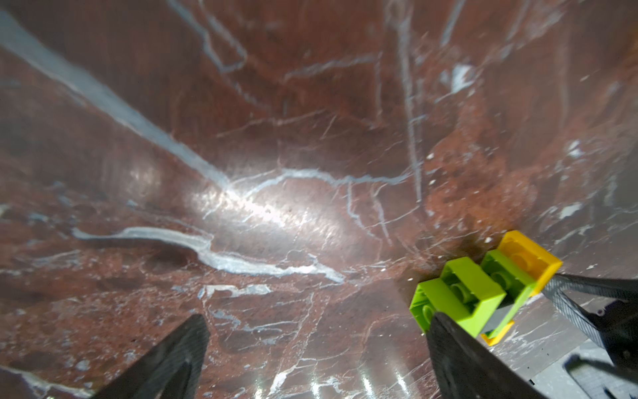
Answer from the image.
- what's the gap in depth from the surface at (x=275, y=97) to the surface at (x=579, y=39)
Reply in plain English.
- I'd say 0.9 inches.
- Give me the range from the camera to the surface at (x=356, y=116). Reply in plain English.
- 3.6 inches or so.
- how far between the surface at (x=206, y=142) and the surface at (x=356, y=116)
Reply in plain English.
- About 2.3 inches.
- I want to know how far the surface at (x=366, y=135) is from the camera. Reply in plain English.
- Somewhere near 3.8 inches.
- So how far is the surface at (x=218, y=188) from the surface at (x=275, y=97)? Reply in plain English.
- I get 1.6 inches.
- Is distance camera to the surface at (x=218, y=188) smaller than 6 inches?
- yep
